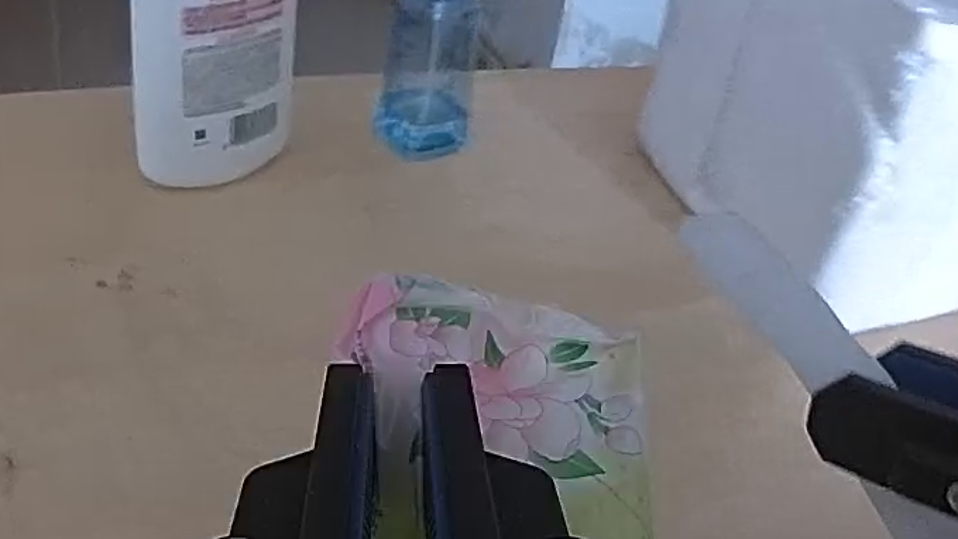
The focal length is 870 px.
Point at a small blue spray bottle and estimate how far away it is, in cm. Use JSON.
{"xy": [422, 117], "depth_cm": 44.6}
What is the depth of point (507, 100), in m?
0.52
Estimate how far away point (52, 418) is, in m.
0.28
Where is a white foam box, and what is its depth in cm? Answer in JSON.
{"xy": [892, 105], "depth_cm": 29.2}
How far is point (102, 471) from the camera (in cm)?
26.8
